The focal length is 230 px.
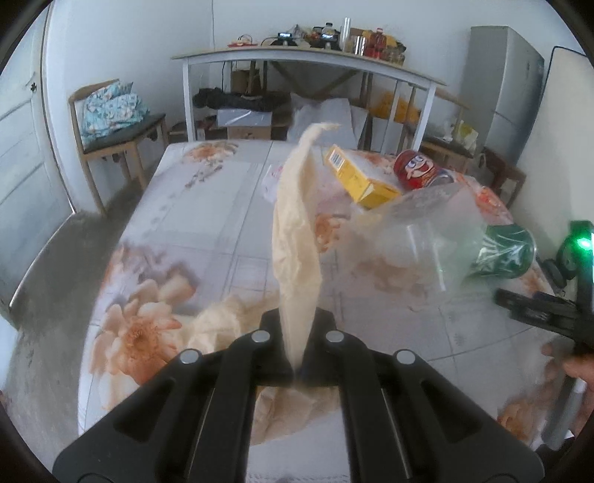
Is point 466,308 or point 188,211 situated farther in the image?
point 188,211

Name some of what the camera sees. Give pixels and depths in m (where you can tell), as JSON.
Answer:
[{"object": "floral table", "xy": [208, 238], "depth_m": 0.221}, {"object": "clear plastic bag", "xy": [420, 238]}, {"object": "wooden chair", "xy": [135, 132], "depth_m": 0.743}, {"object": "red cartoon can", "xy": [420, 171], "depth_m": 0.293}, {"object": "cream plastic bag", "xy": [295, 238]}, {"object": "white-framed bench table", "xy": [308, 55], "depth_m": 0.700}]

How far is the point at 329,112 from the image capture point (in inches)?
51.65

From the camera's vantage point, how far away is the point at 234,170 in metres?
0.328

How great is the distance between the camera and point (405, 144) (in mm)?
1250

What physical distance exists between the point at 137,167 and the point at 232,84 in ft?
3.093

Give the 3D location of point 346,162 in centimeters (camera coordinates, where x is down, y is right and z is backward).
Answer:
(-10.0, 6.3, -28.5)

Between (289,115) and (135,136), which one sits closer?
(135,136)

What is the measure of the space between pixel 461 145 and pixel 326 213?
1381 millimetres

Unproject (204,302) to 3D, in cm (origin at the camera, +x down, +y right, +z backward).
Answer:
(5.1, -7.5, -16.9)

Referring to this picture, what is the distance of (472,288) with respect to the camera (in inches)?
7.93

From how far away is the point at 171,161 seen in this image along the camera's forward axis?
1.322 ft

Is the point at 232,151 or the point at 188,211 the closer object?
the point at 188,211

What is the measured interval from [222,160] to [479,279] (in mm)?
414

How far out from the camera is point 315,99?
1.331 metres

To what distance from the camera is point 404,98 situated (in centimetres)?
132.3

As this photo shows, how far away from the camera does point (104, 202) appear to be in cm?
94.9

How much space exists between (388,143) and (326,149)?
48.40 inches
